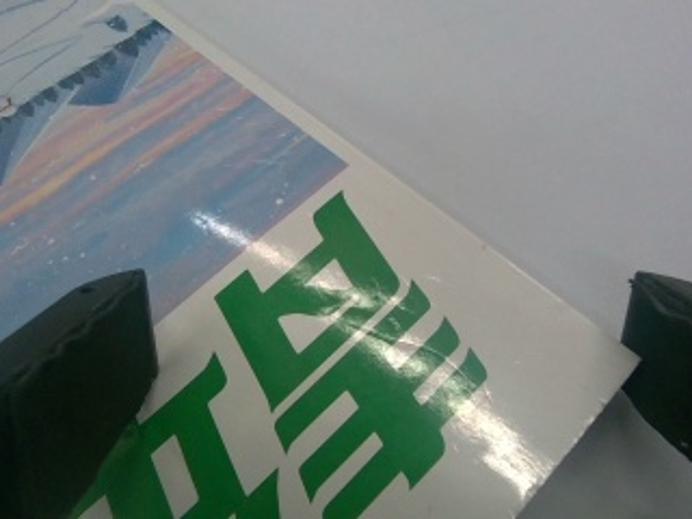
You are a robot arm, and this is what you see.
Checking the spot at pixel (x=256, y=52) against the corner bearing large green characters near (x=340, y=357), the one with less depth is the corner bearing large green characters near (x=340, y=357).
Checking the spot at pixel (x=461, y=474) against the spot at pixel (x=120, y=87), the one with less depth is the spot at pixel (x=461, y=474).
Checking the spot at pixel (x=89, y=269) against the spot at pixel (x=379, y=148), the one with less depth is the spot at pixel (x=89, y=269).
